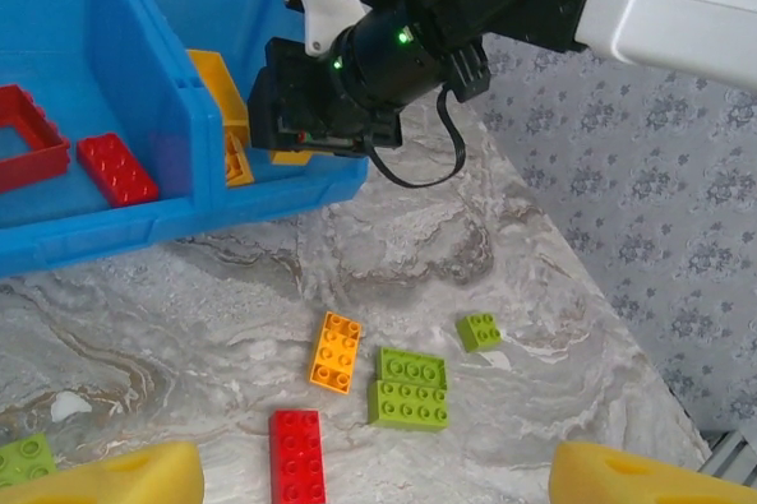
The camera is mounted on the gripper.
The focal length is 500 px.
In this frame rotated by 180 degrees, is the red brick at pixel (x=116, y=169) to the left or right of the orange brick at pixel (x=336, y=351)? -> right
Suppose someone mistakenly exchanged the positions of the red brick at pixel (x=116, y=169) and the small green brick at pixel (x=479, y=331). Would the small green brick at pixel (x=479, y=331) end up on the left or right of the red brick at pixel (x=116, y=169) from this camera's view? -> left
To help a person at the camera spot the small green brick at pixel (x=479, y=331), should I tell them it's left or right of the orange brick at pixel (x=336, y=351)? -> right
